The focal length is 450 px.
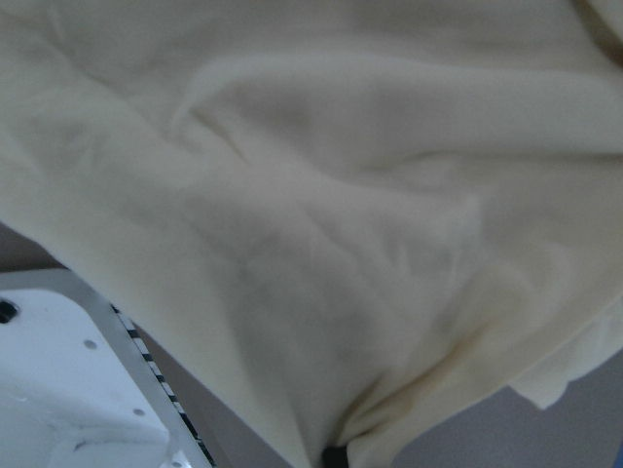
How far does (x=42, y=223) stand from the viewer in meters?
0.155

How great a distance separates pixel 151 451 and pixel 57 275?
0.388 feet

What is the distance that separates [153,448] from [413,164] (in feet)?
0.719

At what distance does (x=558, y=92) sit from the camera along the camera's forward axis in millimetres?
144

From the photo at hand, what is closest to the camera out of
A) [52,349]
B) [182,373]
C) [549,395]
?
[549,395]

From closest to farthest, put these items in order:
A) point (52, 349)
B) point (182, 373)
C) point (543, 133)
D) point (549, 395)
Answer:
point (543, 133), point (549, 395), point (52, 349), point (182, 373)

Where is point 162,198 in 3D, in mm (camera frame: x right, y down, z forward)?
(-53, -12, 157)

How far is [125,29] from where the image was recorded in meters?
0.149

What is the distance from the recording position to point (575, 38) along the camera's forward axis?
144 mm

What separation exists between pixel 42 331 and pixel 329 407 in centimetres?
15.2

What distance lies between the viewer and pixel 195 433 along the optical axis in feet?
0.929

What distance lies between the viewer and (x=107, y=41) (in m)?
0.151

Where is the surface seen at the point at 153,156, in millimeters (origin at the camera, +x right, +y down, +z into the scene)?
(-55, -26, 156)

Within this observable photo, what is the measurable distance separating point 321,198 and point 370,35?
0.056 meters

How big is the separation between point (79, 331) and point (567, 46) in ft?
0.769

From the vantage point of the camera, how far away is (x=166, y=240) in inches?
6.28

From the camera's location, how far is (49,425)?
27.4 cm

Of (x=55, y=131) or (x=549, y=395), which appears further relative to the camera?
(x=549, y=395)

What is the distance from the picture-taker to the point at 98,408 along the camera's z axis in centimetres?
25.5

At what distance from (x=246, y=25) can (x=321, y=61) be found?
2.6 cm

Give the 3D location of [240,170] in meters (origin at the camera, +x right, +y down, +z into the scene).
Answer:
(-0.025, -0.022, 0.159)

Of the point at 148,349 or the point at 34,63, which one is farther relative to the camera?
the point at 148,349

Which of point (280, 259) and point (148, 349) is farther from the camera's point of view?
point (148, 349)
